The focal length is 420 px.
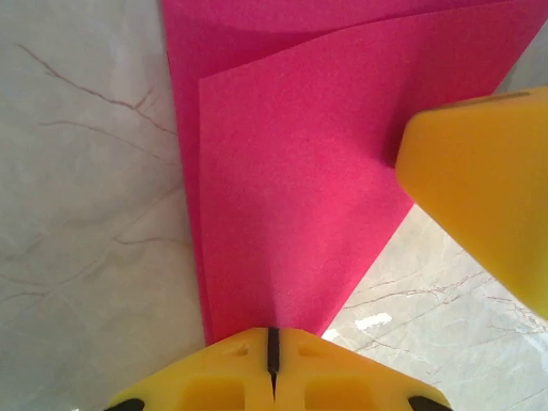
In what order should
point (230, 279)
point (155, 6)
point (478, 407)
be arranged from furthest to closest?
point (478, 407) > point (230, 279) > point (155, 6)

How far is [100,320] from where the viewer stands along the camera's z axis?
72 millimetres

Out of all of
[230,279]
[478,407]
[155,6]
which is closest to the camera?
[155,6]

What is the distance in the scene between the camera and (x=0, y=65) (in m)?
0.05

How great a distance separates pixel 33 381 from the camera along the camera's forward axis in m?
0.07

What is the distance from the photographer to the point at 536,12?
0.311 ft

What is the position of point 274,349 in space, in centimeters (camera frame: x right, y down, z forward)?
(0.0, 2.7, 7.9)

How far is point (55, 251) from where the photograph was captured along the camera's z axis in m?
0.06

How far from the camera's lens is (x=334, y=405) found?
7.3 cm

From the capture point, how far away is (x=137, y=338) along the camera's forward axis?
0.254ft

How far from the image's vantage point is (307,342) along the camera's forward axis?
3.25 inches

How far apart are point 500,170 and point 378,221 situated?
0.110ft

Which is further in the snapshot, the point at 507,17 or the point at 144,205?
the point at 507,17

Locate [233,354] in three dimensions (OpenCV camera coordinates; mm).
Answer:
(-7, 28, 78)

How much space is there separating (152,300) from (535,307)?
0.205 feet

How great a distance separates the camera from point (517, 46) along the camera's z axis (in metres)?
0.10

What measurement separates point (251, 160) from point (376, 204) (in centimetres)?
3.3

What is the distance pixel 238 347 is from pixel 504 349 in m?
0.13

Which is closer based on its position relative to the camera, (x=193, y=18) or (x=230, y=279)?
(x=193, y=18)

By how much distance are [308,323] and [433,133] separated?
0.162 feet

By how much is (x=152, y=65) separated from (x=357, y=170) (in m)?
0.04

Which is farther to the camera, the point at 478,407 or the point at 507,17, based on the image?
the point at 478,407

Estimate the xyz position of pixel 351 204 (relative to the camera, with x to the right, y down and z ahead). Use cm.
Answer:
(1.6, 0.0, 8.8)
